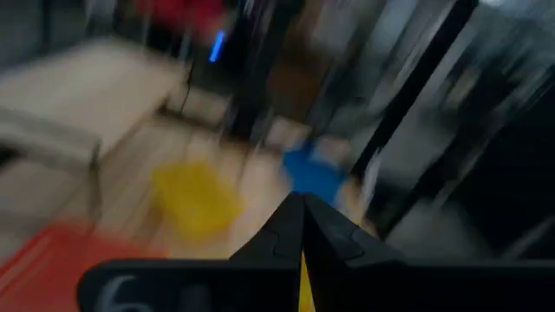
Q: Work out whether pixel (141, 226) or pixel (284, 241) is the more distant one. Tell me briefly.
A: Pixel (141, 226) is the more distant one.
Q: the camera and pixel (222, 211) more than 90 centimetres apart?
A: Nope
Q: From the viewpoint of this shot, is pixel (63, 68) under 87 centimetres away?
A: Yep
Q: Hey, which is nearer the camera, pixel (72, 131) or pixel (176, 181)? Tell me briefly.
A: Pixel (72, 131) sits closer.
Q: what depth is pixel (350, 140) at
Tell me briefly.
A: Depth: 90.4 centimetres.
Q: What's the distance between pixel (176, 181) and pixel (222, 211)? Tell me briefly.
A: Close to 10.6 centimetres.
